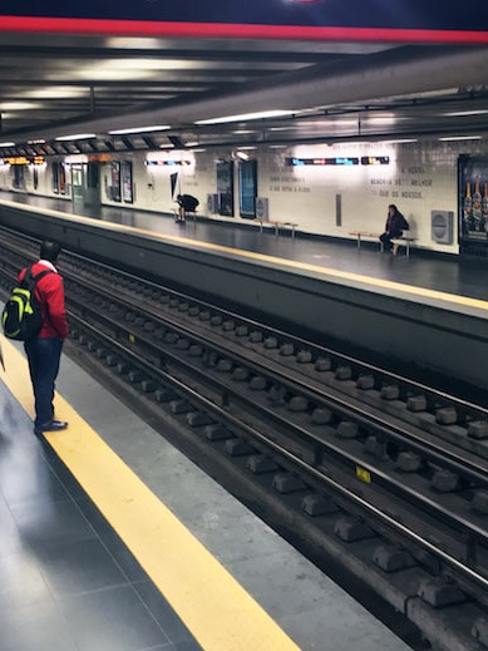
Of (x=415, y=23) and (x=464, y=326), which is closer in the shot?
(x=415, y=23)

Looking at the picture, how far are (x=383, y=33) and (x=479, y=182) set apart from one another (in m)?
11.5

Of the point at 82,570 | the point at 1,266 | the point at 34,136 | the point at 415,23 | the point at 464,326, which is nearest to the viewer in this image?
the point at 415,23

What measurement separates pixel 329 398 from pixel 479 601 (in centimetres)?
374

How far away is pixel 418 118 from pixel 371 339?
329cm

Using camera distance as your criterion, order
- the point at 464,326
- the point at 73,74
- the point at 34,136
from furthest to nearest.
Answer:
1. the point at 34,136
2. the point at 464,326
3. the point at 73,74

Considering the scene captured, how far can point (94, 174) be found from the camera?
33330 millimetres

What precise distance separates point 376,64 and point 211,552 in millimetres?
3434

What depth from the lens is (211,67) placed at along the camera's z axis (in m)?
6.83

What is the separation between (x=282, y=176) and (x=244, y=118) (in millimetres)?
9356

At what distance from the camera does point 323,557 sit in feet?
19.2

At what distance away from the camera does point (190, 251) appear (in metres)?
17.4

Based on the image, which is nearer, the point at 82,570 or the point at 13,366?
the point at 82,570

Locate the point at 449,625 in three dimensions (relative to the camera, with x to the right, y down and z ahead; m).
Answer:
(1.15, 1.66, 4.74)

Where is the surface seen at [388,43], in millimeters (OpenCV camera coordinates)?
(607, -1186, 3399)

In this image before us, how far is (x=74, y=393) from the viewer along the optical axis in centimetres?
786

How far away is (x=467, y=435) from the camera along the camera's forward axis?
8280 millimetres

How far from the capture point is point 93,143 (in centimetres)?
1986

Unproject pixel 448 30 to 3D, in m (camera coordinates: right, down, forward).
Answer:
(0.84, -1.22, 3.33)

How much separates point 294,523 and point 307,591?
1.80 meters

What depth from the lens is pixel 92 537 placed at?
4978mm

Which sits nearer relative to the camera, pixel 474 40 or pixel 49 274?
pixel 474 40

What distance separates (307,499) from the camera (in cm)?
636
